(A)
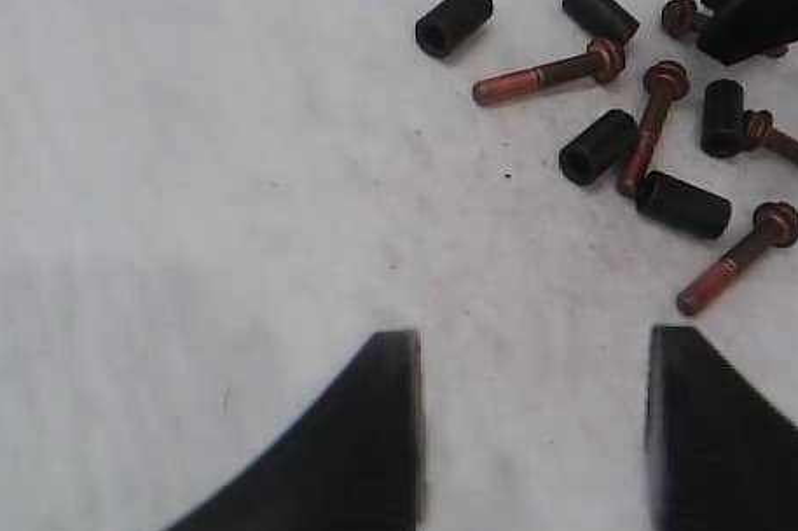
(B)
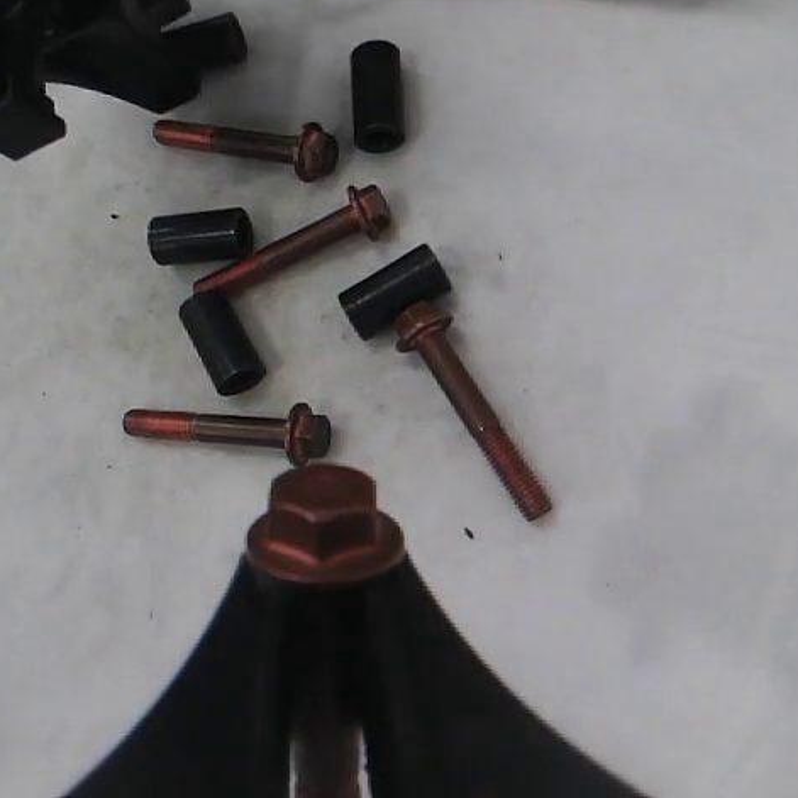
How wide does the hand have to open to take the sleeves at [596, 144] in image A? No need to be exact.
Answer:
2 centimeters.
